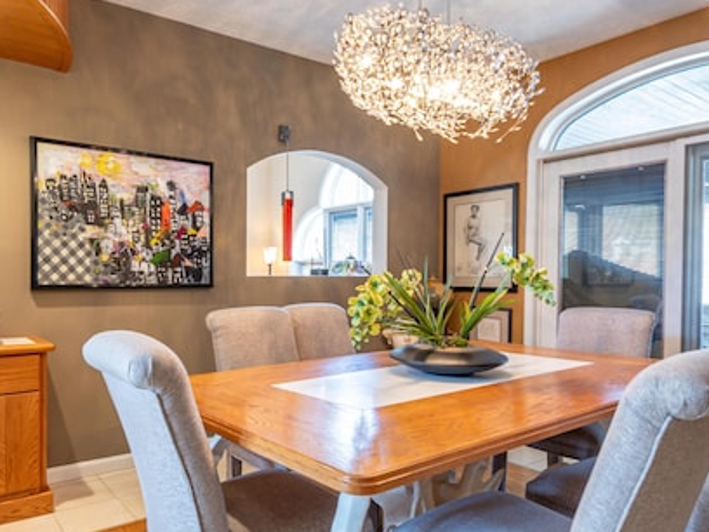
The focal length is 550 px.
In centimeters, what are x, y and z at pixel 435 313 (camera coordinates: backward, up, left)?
(-234, -20, -32)

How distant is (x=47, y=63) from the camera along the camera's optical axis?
2.79m

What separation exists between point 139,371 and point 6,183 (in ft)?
7.32

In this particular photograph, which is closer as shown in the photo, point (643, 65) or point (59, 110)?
point (59, 110)

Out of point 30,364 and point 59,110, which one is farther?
point 59,110

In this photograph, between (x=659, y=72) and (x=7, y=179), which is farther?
(x=659, y=72)

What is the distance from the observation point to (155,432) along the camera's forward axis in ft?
4.02

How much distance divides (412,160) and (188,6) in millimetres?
2223

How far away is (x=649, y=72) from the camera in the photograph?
3.81 metres

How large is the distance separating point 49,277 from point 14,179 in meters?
0.54

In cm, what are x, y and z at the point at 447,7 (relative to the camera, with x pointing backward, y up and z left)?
(-329, 147, -51)

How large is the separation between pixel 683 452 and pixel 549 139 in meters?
3.54

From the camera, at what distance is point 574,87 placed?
412 centimetres

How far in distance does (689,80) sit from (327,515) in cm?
358

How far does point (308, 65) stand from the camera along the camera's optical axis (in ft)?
13.3

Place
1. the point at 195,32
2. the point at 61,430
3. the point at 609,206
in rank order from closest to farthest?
the point at 61,430 → the point at 195,32 → the point at 609,206

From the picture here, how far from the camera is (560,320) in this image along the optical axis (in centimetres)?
325

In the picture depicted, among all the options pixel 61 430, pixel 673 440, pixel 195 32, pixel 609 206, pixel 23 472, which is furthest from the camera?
pixel 609 206

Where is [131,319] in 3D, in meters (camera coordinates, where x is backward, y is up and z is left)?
(-3.13, -0.32, 1.33)

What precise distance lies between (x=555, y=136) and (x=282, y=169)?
3823mm

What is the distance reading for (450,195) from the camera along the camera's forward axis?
15.9 feet

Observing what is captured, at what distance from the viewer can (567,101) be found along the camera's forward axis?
413 cm

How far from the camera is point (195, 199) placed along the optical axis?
3.38m
